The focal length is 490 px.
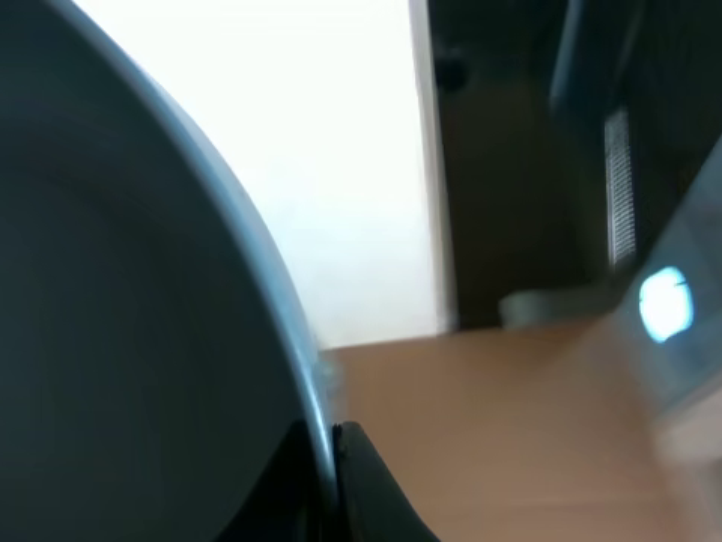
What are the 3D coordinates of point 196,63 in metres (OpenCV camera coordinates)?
(-0.195, -0.245, 0.562)

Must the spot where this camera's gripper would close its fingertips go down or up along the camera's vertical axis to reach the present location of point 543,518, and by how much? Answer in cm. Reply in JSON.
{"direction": "down", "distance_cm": 47.2}

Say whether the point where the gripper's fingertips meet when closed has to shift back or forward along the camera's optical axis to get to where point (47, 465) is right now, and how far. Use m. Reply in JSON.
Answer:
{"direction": "forward", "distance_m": 0.032}

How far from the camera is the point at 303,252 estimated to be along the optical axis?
2.998 ft

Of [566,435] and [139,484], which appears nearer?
[139,484]

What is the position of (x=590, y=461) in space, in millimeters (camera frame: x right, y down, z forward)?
(487, 406, 1079)

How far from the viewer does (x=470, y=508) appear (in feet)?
3.46

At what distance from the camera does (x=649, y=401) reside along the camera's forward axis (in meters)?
1.13

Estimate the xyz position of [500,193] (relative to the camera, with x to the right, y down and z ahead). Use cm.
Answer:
(28.1, -15.8, 102.5)

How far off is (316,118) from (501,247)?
2.076ft

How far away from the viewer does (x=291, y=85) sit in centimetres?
60.0

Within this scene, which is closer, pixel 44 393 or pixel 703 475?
pixel 44 393

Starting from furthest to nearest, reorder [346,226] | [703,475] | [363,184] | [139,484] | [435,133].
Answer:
[703,475], [346,226], [363,184], [435,133], [139,484]

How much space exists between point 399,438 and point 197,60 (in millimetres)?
934

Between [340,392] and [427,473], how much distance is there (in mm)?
292

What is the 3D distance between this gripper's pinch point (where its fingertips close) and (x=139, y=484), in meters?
0.06

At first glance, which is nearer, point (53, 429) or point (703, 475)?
point (53, 429)

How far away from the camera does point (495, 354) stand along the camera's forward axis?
1257 millimetres

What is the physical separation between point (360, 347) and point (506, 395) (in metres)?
0.38

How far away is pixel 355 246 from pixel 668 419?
2.588ft

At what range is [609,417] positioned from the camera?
112.5 cm

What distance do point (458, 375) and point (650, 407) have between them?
41.4 cm

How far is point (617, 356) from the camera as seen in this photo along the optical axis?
120.8 centimetres

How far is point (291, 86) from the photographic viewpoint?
23.70 inches

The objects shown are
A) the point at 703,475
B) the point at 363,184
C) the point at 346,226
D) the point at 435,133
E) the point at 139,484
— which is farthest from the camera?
the point at 703,475

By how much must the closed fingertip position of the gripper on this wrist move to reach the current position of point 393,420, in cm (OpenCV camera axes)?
(8.5, 33.0, 110.4)

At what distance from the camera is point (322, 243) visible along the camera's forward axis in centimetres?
89.5
